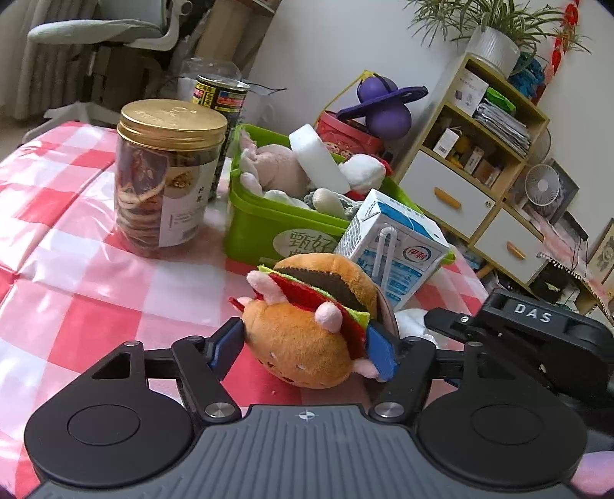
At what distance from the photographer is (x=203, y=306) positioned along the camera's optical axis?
0.633 ft

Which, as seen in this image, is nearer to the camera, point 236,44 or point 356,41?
point 356,41

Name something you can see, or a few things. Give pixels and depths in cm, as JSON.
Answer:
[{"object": "burger plush", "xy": [311, 326], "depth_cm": 13.0}, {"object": "checked worktop", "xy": [96, 245], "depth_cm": 18.6}, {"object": "milk carton", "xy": [395, 245], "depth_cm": 18.6}]

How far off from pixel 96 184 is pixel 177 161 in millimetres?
156

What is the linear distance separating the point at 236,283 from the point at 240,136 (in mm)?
136

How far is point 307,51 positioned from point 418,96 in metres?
0.524

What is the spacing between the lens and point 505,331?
0.118 metres

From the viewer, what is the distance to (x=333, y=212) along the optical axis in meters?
0.234

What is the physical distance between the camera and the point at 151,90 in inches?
38.80

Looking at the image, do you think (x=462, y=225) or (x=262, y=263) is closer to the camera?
(x=262, y=263)

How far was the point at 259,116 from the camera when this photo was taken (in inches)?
39.88

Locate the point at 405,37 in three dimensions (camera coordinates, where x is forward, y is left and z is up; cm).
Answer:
(85.5, -40.6, 90.5)

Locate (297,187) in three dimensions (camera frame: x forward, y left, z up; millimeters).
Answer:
(272, 9, 70)

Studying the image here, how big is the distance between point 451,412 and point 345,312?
79mm

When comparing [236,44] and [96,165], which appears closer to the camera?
[96,165]

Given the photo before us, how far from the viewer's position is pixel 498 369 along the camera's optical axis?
0.073m

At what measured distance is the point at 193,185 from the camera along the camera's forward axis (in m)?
0.185

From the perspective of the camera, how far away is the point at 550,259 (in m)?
0.893
